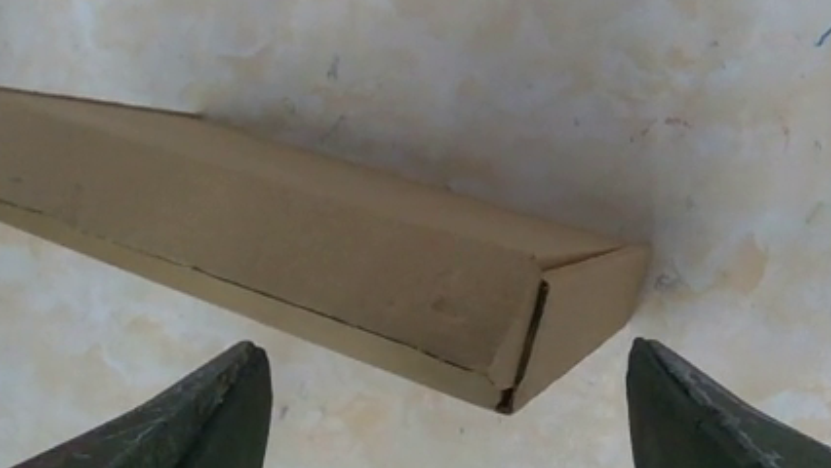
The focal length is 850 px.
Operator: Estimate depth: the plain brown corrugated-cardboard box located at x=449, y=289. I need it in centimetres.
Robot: 17.4
